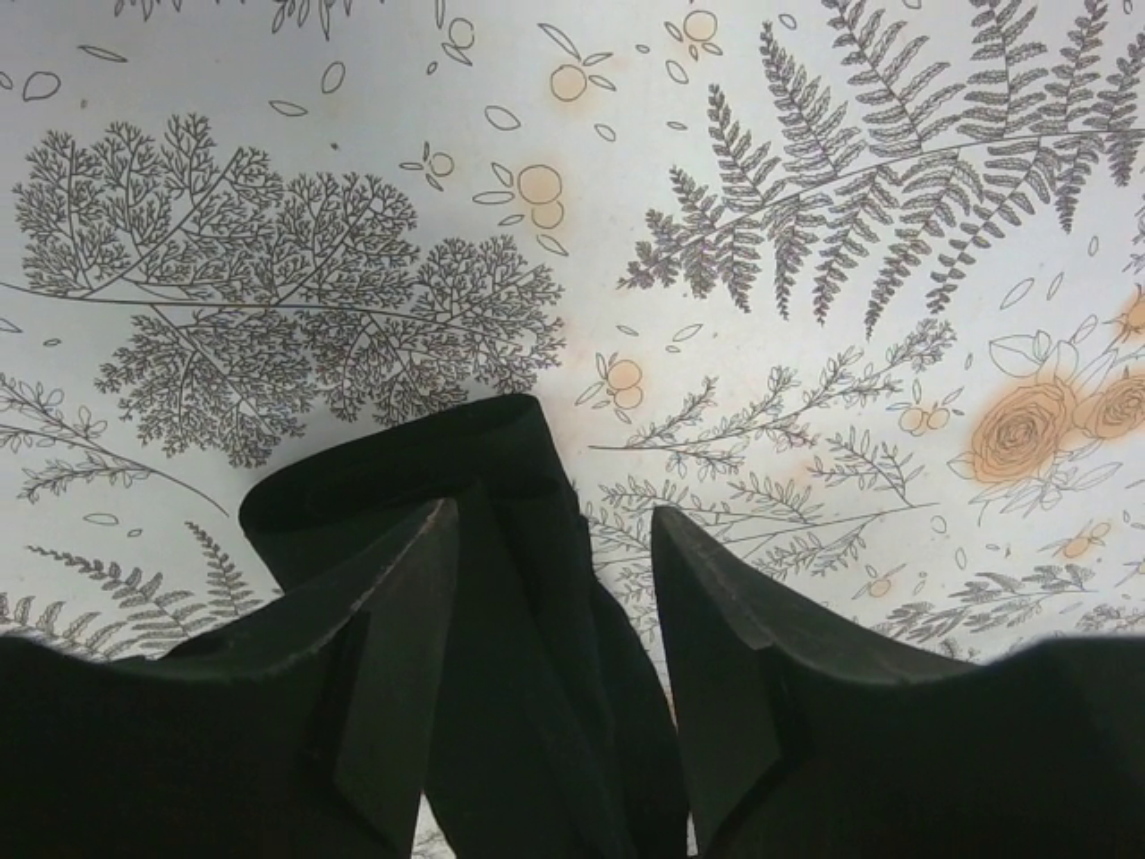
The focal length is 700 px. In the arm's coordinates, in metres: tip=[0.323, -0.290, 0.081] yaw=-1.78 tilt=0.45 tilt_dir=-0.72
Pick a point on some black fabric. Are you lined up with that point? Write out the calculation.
Black fabric: pixel (555, 759)
Going straight down, the gripper lands at: (513, 420)
Gap right in the picture ~ 0.007 m
Gap up in the picture ~ -0.120 m
Picture right, in the arm's axes = (cos(yaw), sin(yaw)) = (cos(-1.78), sin(-1.78)) = (-0.208, -0.978)
Picture up, in the arm's axes = (-sin(yaw), cos(yaw)) = (0.978, -0.208)
Move = gap right * picture right + gap up * picture up = 0.007 * (-0.208, -0.978) + (-0.120) * (0.978, -0.208) = (-0.119, 0.018) m
New position = tip + move = (0.323, -0.290) + (-0.119, 0.018) = (0.204, -0.272) m
Distance to move = sqrt((-0.119)**2 + 0.018**2) = 0.120 m
Lined up (within 0.02 m)? 0.120 >= 0.02, so no
